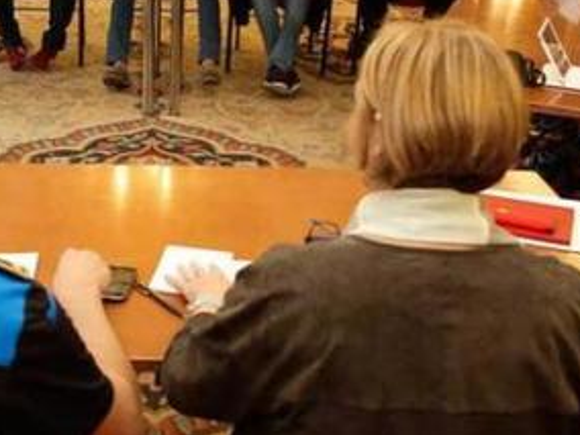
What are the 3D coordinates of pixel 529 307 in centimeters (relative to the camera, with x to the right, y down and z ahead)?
(28, 11, 126)

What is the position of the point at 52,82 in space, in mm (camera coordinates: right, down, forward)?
(-1309, -746, 5358)

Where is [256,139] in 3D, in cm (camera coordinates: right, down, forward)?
(-17, -37, 476)

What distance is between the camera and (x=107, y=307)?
5.84 ft

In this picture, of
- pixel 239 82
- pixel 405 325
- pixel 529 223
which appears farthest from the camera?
pixel 239 82

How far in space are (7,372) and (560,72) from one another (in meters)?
2.52

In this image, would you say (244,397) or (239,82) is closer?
(244,397)

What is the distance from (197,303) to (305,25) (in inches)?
173

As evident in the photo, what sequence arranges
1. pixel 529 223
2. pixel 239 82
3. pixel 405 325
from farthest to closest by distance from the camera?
pixel 239 82 > pixel 529 223 > pixel 405 325

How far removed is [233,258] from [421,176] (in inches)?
28.0

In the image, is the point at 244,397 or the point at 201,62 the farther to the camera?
the point at 201,62

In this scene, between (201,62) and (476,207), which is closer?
(476,207)

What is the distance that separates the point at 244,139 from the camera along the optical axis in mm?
4754

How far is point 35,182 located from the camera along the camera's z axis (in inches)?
87.7

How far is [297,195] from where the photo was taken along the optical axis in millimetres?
2285

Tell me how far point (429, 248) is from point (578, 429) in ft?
1.05

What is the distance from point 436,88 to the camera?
4.31ft

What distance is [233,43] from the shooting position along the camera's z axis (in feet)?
20.0

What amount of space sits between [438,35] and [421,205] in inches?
9.6

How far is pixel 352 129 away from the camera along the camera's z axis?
1.41 metres

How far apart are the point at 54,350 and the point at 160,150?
11.1ft

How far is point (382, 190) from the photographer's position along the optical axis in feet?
4.45

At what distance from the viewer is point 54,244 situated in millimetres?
1972
